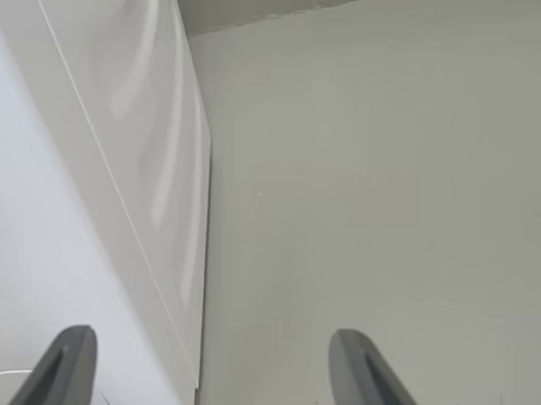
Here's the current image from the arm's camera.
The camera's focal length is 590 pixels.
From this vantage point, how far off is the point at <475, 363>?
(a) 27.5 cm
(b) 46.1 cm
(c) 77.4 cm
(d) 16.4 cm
b
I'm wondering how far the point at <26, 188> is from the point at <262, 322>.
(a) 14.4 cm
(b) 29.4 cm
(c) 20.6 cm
b
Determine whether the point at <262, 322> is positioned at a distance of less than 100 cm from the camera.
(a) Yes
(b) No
a
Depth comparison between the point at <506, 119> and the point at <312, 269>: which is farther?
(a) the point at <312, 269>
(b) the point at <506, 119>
b
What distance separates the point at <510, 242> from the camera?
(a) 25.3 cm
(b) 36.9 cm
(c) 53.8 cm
c
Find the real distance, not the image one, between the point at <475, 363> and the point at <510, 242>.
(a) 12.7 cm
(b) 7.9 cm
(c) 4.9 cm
a
